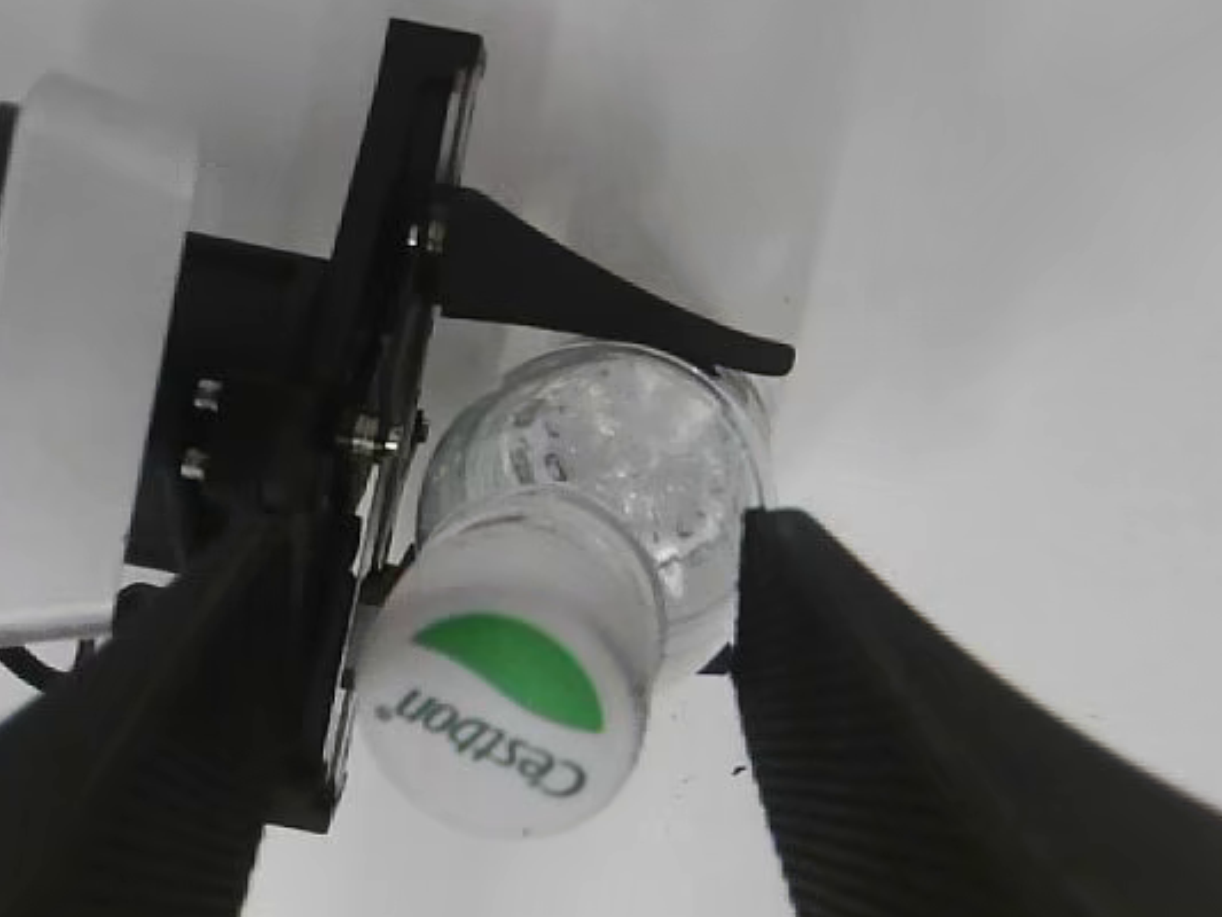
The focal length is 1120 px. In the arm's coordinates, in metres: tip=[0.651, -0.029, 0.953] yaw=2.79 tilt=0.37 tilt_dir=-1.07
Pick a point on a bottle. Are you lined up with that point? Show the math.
Bottle: pixel (572, 581)
Where the gripper would land: (517, 597)
Offset right in the image ≈ 0.008 m
Offset up in the image ≈ 0.005 m
Image right, in the arm's axes = (cos(yaw), sin(yaw)) = (cos(2.79), sin(2.79)) = (-0.939, 0.344)
Image up, in the arm's axes = (-sin(yaw), cos(yaw)) = (-0.344, -0.939)
Move = offset right · image right + offset up · image up = 0.008 · (-0.939, 0.344) + 0.005 · (-0.344, -0.939) = (-0.009, -0.002) m
Target = tip + move = (0.651, -0.029) + (-0.009, -0.002) = (0.642, -0.031) m
Length of the move = √((-0.009)² + (-0.002)²) = 0.009 m
Lined up (within 0.02 m)? 0.009 < 0.02, so yes
